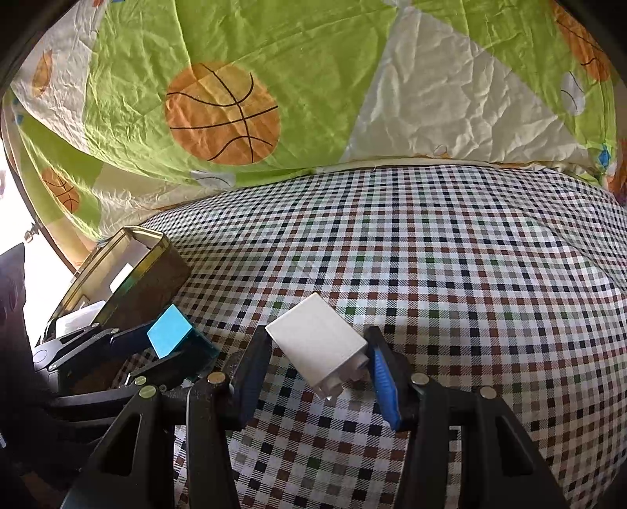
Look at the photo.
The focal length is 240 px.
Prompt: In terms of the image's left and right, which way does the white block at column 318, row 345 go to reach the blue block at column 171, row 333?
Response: left

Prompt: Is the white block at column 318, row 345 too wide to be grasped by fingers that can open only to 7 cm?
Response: no

